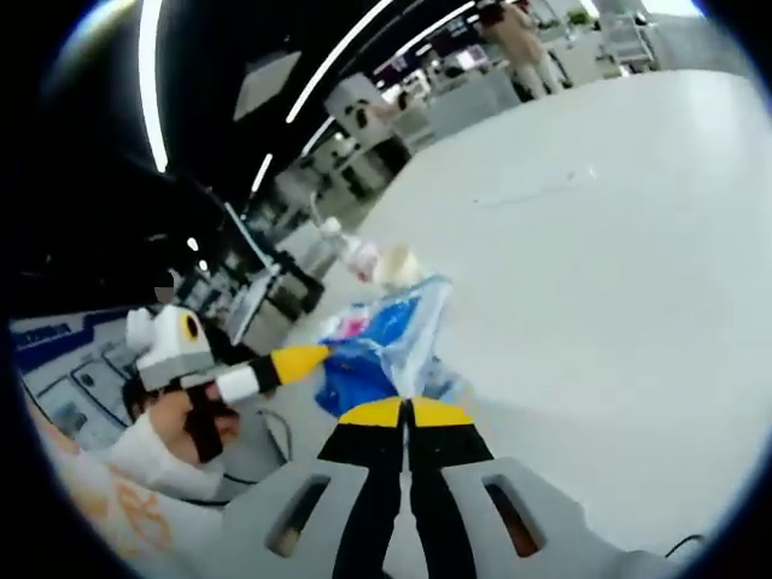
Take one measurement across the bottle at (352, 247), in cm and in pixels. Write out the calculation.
Physical size ≈ 10.3 cm
Edges: (325, 220), (373, 268)
Apparent size = √((373 - 325)² + (268 - 220)²) = 68 px
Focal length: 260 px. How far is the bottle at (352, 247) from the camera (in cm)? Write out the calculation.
Distance = focal length · physical size / apparent size = 260 · 10.3 / 68 = 39.4 cm
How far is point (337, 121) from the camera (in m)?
3.927
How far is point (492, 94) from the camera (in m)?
0.773
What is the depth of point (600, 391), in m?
0.151
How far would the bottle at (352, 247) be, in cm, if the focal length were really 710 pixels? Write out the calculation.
Distance = focal length · physical size / apparent size = 710 · 10.3 / 68 = 107.5 cm
